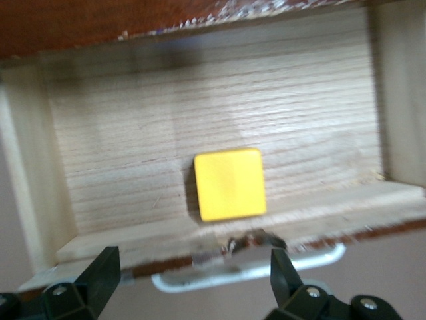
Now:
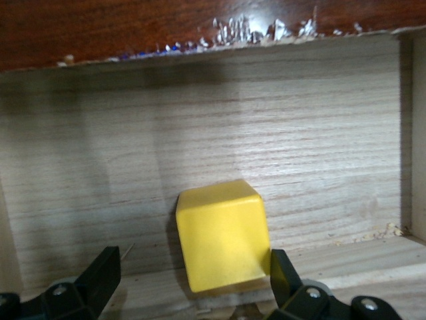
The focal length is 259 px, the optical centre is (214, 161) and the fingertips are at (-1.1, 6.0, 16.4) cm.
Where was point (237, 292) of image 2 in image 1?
[246, 220]
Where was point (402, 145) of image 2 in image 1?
[376, 104]
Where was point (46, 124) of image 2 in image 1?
[92, 101]
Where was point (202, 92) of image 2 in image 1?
[210, 69]
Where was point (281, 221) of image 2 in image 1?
[280, 171]
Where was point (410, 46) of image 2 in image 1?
[373, 23]
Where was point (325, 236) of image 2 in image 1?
[318, 183]
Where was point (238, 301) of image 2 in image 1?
[247, 226]
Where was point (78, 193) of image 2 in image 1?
[117, 155]
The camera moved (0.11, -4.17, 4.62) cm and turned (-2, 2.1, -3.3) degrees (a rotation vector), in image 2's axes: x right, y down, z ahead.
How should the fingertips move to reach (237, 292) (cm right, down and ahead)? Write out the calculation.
Match in image 1: (246, 220)
Lens distortion: small
Without the rotation = (246, 220) rotated by (2, -2.1, 3.3) degrees = (233, 212)
Disparity in y = 212 − 292 = -80 px
Pixels from centre = 212 − 161 = 51 px
Depth = (focal length × move down − pixels from centre × move ahead) ÷ disparity = (259 × (-4.17) − 51 × 4.62) ÷ (-80) = (-1080.03 − 235.62) ÷ (-80) = -1315.65 ÷ (-80) = 16.4 cm
Right of the camera = (x − centre x) × depth ÷ focal length = (237 − 214) × 16.4 ÷ 259 = 1.5 cm
Down from the camera = (y − centre y) × depth ÷ focal length = (292 − 161) × 16.4 ÷ 259 = 8.3 cm
From the fingertips = (right, down, depth) − fingertips = (1.5, 8.3, 16.4) − (-1.1, 6.0, 16.4) = (2.6, 2.3, 0.0) cm
Between the fingers? no
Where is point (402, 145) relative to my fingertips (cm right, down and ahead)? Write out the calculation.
Match in image 1: (376, 104)
Lens distortion: small
Without the rotation = (376, 104) rotated by (2, -2.1, 3.3) degrees = (367, 105)
Disparity in y = 105 − 145 = -40 px
Pixels from centre = 105 − 161 = -56 px
Depth = (focal length × move down − pixels from centre × move ahead) ÷ disparity = (259 × (-4.17) − (-56) × 4.62) ÷ (-40) = (-1080.03 − (-258.72)) ÷ (-40) = -821.31 ÷ (-40) = 20.5 cm
Right of the camera ≈ 15.1 cm
Down from the camera ≈ -1.2 cm
From the fingertips = (right, down, depth) − fingertips = (15.1, -1.2, 20.5) − (-1.1, 6.0, 16.4) = (16.2, -7.2, 4.1) cm
Between the fingers? no
